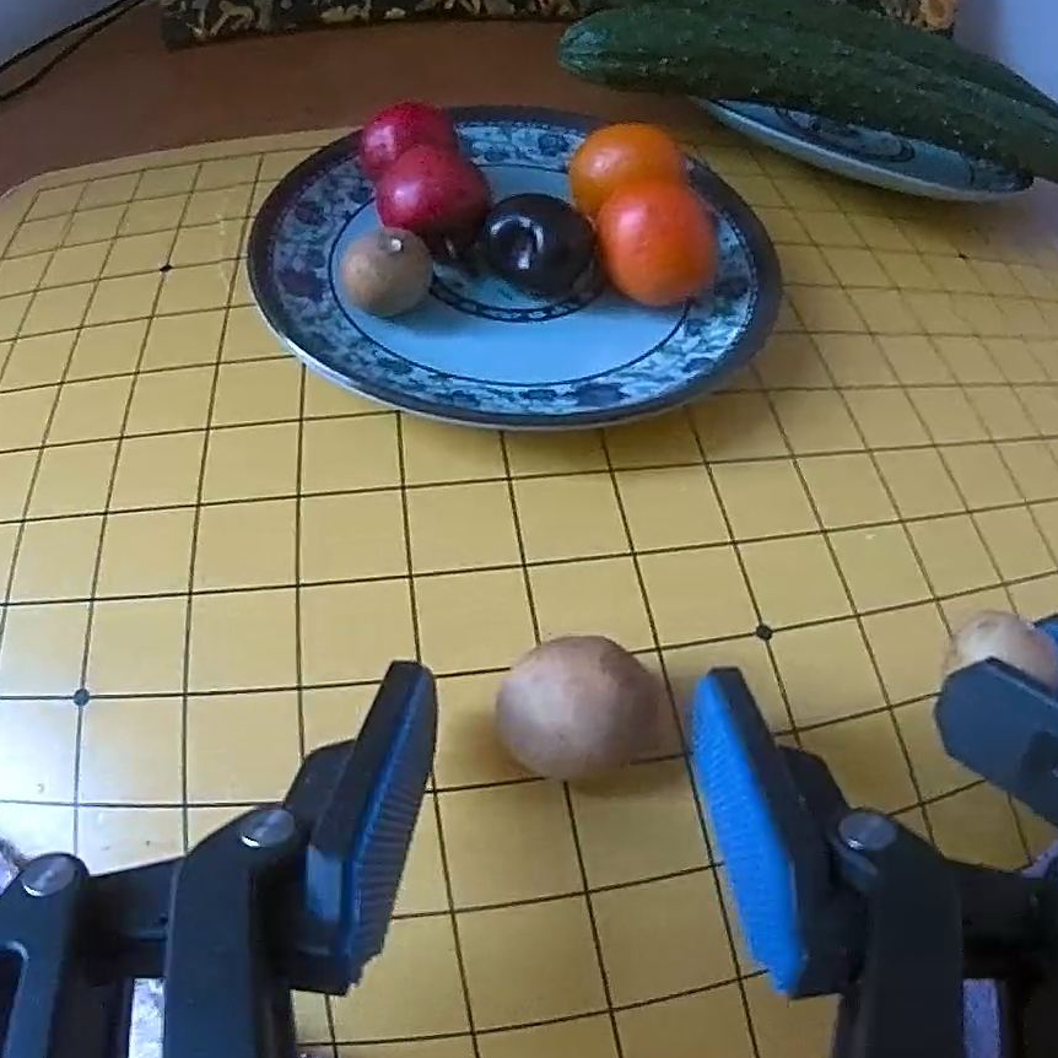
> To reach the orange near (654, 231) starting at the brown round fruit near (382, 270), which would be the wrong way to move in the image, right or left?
Left
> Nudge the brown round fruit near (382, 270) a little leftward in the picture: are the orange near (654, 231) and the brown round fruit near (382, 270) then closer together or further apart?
Further apart
